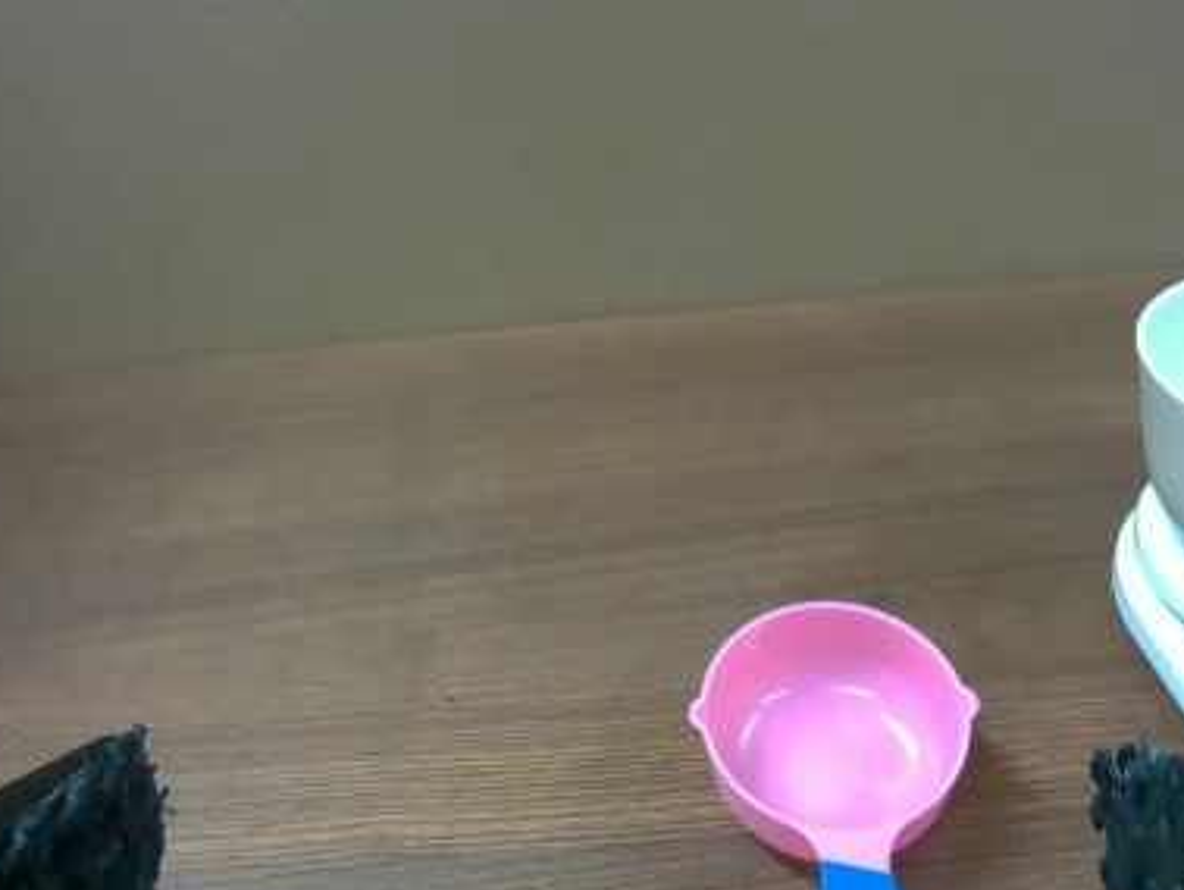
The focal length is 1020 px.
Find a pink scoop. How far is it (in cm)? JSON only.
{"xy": [831, 716], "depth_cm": 31.4}
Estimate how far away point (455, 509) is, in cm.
45.6
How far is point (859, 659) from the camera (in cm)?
31.2
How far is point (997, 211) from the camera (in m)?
0.60
